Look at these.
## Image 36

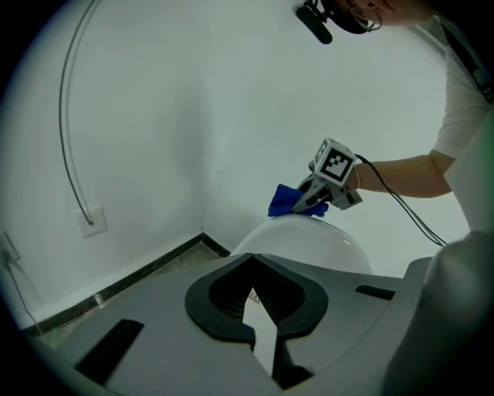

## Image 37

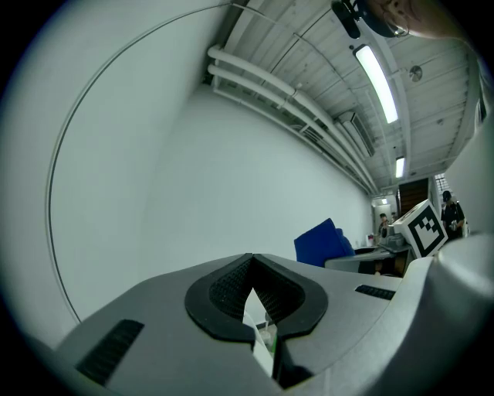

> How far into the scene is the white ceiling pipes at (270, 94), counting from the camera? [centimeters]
around 110.8 centimetres
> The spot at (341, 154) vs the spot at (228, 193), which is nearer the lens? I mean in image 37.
the spot at (228, 193)
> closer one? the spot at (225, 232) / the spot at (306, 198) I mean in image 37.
the spot at (225, 232)
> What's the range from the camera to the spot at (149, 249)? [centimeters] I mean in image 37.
around 67.0 centimetres
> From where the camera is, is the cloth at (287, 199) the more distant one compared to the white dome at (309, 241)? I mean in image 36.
yes
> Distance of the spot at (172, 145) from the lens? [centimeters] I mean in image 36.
around 36.8 centimetres
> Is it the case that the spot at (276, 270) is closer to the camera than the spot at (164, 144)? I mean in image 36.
yes
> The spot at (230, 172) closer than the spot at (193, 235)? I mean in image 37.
no
